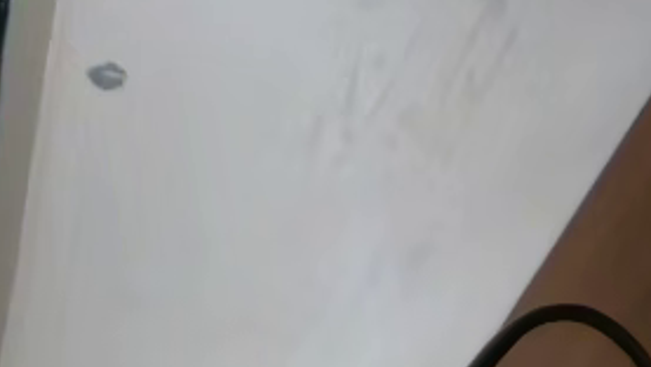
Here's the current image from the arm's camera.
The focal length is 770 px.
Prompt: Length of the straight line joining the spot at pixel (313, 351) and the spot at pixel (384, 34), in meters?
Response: Around 0.269 m.

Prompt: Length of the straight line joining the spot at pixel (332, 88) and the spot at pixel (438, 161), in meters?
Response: Around 0.092 m.

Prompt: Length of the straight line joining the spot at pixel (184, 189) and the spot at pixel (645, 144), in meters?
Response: Around 0.305 m.

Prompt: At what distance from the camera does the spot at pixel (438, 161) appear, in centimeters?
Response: Roughly 51.4 cm from the viewpoint.

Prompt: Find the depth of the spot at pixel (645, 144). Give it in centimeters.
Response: It's roughly 49.5 cm from the lens.

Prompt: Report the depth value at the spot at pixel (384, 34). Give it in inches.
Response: 18.1 in from the camera.

